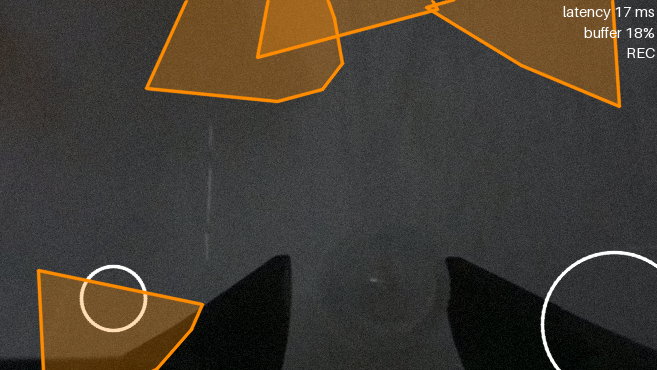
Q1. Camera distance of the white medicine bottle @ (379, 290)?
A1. 7.1in

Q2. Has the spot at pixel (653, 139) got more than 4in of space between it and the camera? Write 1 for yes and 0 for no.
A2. 1

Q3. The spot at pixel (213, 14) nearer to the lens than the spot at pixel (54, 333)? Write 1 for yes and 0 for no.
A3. 0

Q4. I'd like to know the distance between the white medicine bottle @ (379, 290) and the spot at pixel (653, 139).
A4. 6.7in

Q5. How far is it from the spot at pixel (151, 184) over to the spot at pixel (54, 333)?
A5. 2.8in

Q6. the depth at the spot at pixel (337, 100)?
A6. 8.3in

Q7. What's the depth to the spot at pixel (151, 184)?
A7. 7.4in

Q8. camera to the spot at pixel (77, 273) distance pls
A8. 6.8in

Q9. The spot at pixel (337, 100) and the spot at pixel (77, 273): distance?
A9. 5.6in

